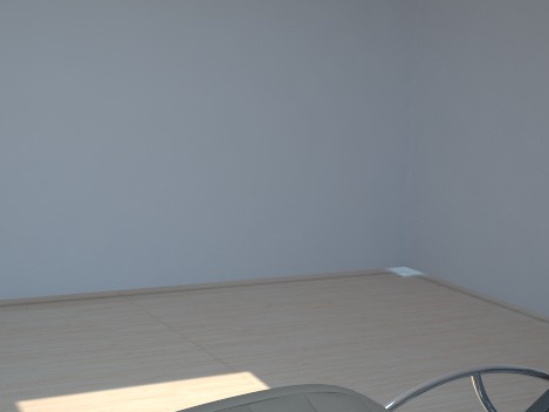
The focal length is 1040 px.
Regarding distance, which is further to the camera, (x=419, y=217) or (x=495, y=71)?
(x=419, y=217)

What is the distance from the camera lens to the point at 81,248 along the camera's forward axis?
698 centimetres

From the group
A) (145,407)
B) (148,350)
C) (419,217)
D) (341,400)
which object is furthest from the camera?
(419,217)

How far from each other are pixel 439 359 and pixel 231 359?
117 cm

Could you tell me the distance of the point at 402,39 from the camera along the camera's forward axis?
7.86 metres

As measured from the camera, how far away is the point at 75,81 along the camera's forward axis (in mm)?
6811

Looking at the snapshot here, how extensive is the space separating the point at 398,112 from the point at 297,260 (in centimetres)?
137

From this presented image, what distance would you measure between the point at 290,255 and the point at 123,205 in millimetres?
1347

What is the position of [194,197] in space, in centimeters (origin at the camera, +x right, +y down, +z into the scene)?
(-55, -6, 729)

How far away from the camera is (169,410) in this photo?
487 cm

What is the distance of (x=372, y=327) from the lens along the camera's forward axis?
21.2ft

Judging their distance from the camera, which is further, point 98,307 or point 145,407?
point 98,307

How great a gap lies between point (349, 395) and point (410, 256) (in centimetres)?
516

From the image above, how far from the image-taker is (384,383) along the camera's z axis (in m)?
5.32

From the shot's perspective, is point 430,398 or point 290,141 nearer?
point 430,398

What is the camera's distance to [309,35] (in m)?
7.51

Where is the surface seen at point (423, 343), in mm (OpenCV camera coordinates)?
(884, 817, 6097)

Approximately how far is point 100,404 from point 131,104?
2617mm

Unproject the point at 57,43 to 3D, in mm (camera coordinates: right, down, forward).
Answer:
(-1358, -1013, 6731)

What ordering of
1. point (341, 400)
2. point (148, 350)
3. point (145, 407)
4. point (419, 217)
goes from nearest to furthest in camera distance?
point (341, 400) → point (145, 407) → point (148, 350) → point (419, 217)

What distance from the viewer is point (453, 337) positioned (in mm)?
6242

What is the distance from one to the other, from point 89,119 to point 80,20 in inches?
24.7

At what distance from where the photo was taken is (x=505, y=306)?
7.06 metres
